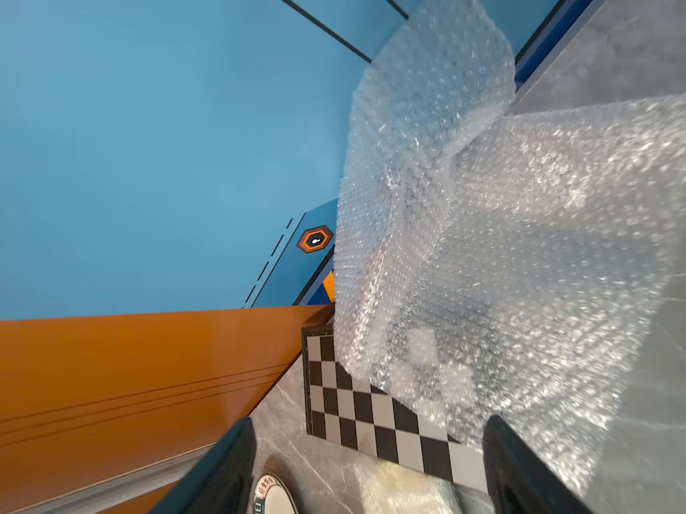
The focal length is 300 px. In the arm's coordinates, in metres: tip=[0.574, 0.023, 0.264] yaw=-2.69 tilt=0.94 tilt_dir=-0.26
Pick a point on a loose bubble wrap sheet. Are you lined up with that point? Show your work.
Loose bubble wrap sheet: at (483, 232)
Spot straight below the gripper: (575, 345)
Offset right in the image ≈ -0.080 m
Offset up in the image ≈ 0.105 m
Image right, in the arm's axes = (cos(yaw), sin(yaw)) = (cos(-2.69), sin(-2.69)) = (-0.900, -0.436)
Image up, in the arm's axes = (-sin(yaw), cos(yaw)) = (0.436, -0.900)
Move = offset right * image right + offset up * image up = -0.080 * (-0.900, -0.436) + 0.105 * (0.436, -0.900) = (0.118, -0.060) m
New position = tip + move = (0.574, 0.023) + (0.118, -0.060) = (0.692, -0.037) m
Length of the move = sqrt(0.118^2 + (-0.060)^2) = 0.132 m
Lined up (within 0.02 m)? 0.132 >= 0.02, so no
